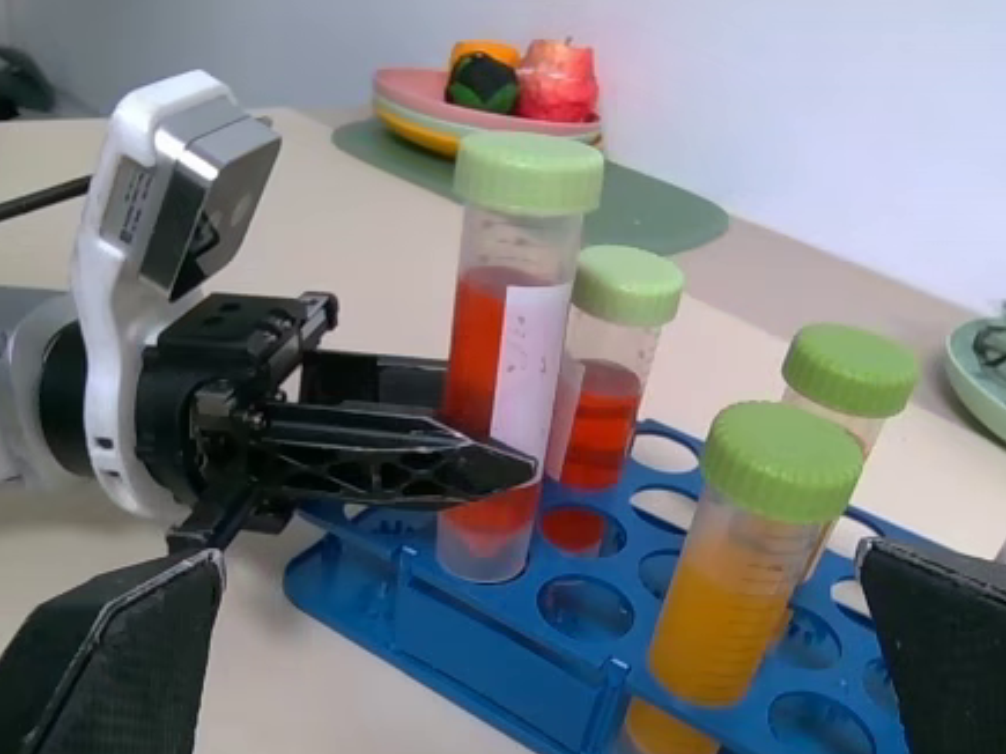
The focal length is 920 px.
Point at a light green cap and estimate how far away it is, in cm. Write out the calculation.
Position in the image: (785, 463)
Endpoints: (708, 434), (852, 489)
Size in the image = sqrt((852 - 708)^2 + (489 - 434)^2) = 154 px
Physical size ≈ 3.3 cm
Depth = focal length * physical size / size in the image = 920 * 3.3 / 154 = 19.7 cm
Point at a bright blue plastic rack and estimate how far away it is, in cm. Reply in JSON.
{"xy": [540, 653], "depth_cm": 26.8}
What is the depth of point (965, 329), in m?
0.615
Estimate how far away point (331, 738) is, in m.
0.277
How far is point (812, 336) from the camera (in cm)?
25.5
